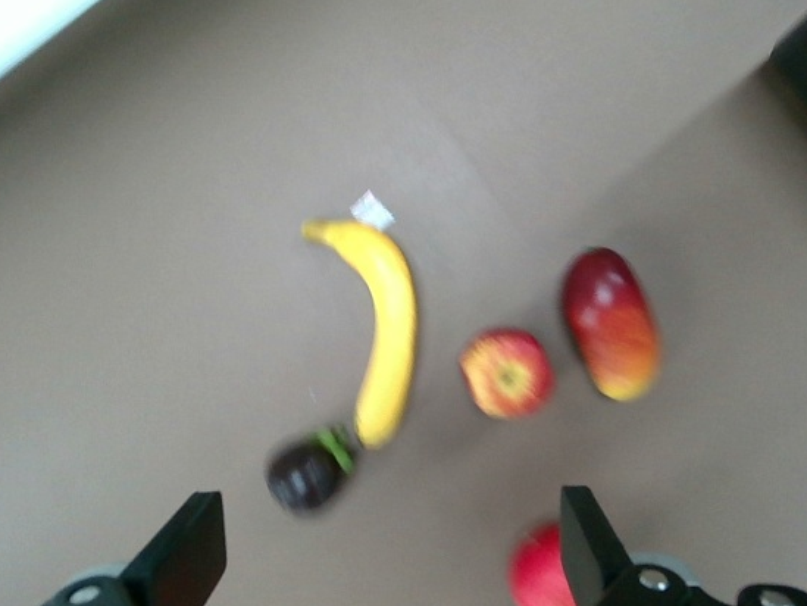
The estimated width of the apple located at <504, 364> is 6 cm.
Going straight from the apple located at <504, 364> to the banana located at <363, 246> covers 14 cm.
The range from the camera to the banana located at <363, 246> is 46 cm.
